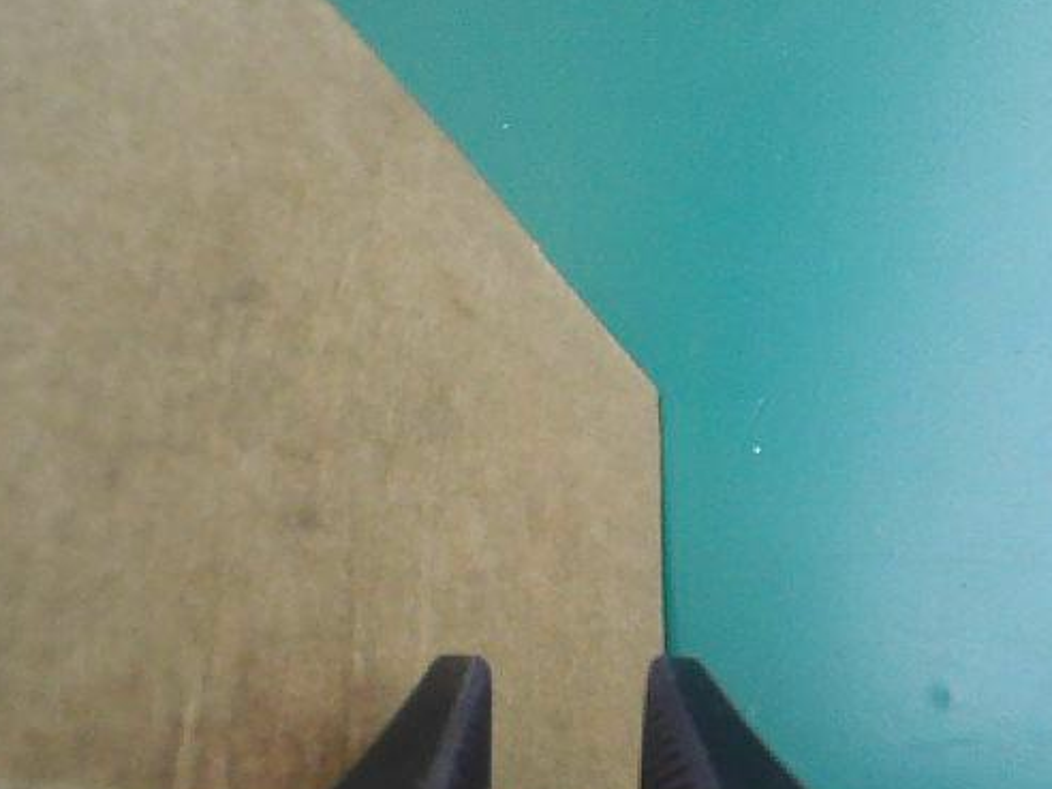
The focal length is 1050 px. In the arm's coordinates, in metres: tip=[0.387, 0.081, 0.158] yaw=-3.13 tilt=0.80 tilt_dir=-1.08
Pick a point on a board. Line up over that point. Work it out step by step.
Board: at (193, 420)
Spot straight below the gripper: (759, 767)
Gap right in the picture ≈ -0.022 m
Gap up in the picture ≈ 0.027 m
Picture right, in the arm's axes = (cos(yaw), sin(yaw)) = (cos(-3.13), sin(-3.13)) = (-1.000, -0.012)
Picture up, in the arm's axes = (-sin(yaw), cos(yaw)) = (0.012, -1.000)
Move = gap right × picture right + gap up × picture up = -0.022 × (-1.000, -0.012) + 0.027 × (0.012, -1.000) = (0.022, -0.027) m
Target = tip + move = (0.387, 0.081) + (0.022, -0.027) = (0.409, 0.054) m
Distance to move = √(0.022² + (-0.027)²) = 0.035 m
Lined up before moving (within 0.02 m)? 0.035 ≥ 0.02, so no
